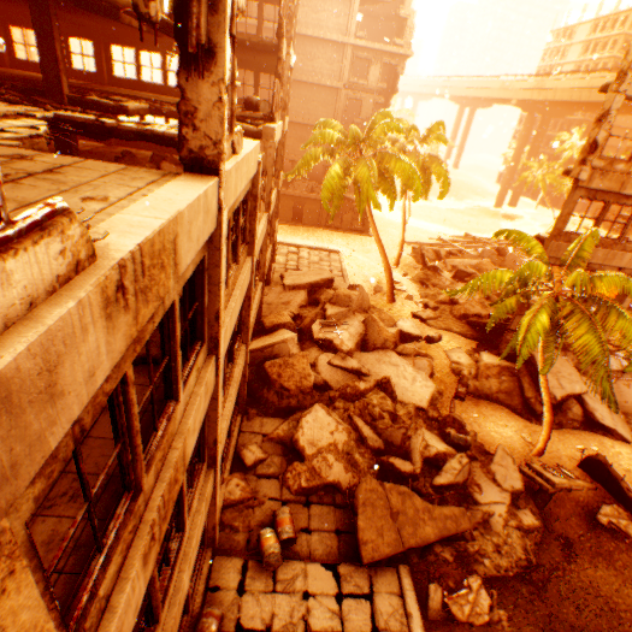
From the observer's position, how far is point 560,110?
219 ft

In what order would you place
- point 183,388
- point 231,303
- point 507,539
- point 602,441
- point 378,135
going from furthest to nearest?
1. point 378,135
2. point 602,441
3. point 507,539
4. point 231,303
5. point 183,388

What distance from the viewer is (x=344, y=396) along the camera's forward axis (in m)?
14.7

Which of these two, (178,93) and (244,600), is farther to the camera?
(178,93)

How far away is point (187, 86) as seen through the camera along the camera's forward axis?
4948mm

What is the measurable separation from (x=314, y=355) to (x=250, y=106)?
9.99 meters

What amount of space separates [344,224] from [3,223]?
3908 centimetres

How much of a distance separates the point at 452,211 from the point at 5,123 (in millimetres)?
73357

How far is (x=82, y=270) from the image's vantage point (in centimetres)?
244

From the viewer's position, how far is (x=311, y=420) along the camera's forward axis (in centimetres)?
1329

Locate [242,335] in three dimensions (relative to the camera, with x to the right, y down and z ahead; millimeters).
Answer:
(-2346, 644, 12387)

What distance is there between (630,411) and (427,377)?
9.82 meters

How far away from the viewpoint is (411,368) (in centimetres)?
1806

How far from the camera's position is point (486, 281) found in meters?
13.3

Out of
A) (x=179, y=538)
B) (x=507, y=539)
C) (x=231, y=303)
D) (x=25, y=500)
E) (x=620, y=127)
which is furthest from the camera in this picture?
(x=620, y=127)

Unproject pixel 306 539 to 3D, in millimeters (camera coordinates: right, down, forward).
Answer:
(-271, 6428, 10747)

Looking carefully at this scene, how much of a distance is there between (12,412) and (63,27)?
27301 mm

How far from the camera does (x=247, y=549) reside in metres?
10.3

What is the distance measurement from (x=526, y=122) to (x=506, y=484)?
73417 millimetres

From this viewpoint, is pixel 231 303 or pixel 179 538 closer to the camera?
pixel 179 538

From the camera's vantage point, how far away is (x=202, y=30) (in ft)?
14.8

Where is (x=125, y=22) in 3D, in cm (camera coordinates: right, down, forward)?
(-626, -965, 1331)
